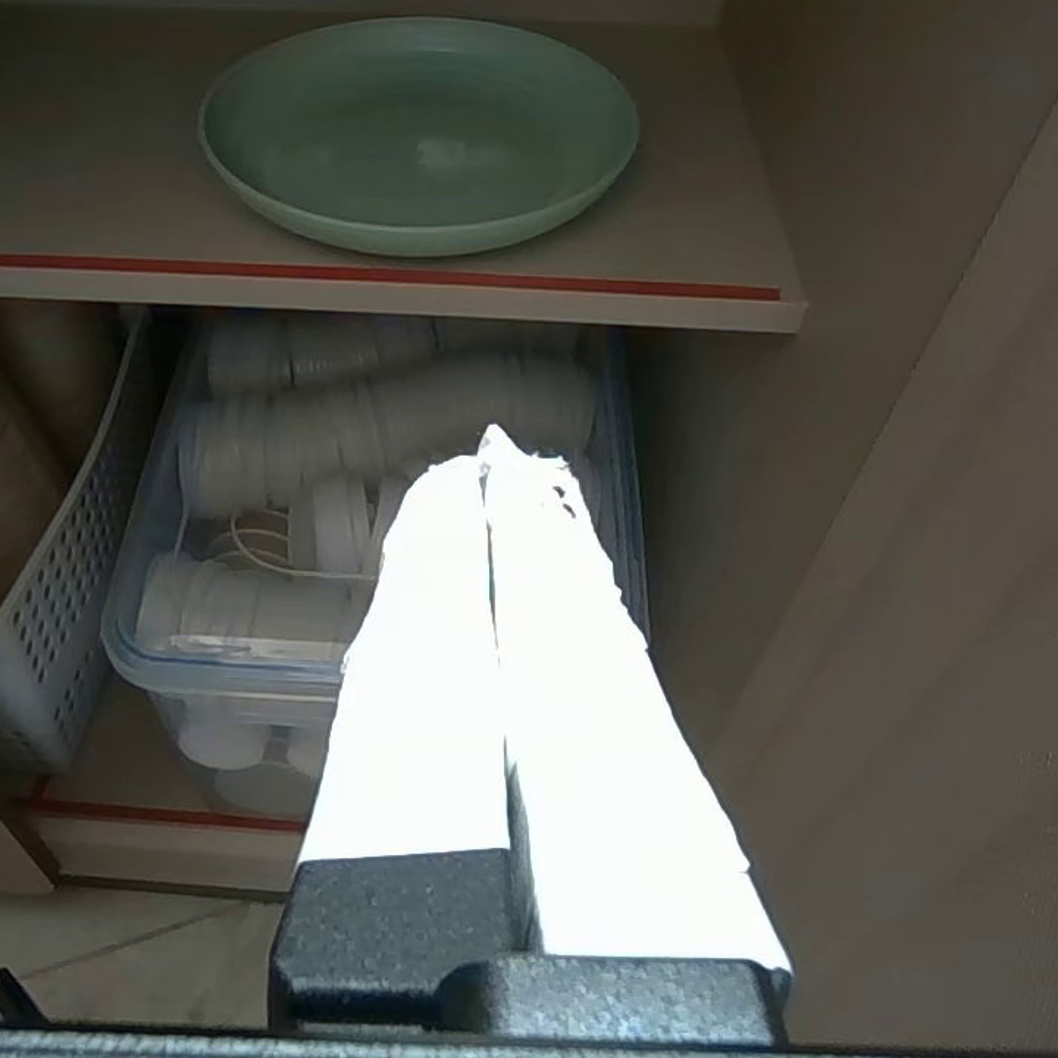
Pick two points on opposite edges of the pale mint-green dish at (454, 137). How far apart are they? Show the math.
Actual span ≈ 19.9 cm
Opposite edges: (200, 137), (637, 137)
Span in the image = 637 - 200 = 437 px
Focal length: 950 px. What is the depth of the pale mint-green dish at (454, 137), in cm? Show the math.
Distance = focal length · actual span / span in the image = 950 · 19.9 / 437 = 43.3 cm
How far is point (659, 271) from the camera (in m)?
0.397
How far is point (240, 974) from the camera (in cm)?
68.6
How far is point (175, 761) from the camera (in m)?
0.694
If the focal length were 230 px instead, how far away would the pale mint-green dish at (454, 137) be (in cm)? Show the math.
Distance = focal length · actual span / span in the image = 230 · 19.9 / 437 = 10.5 cm
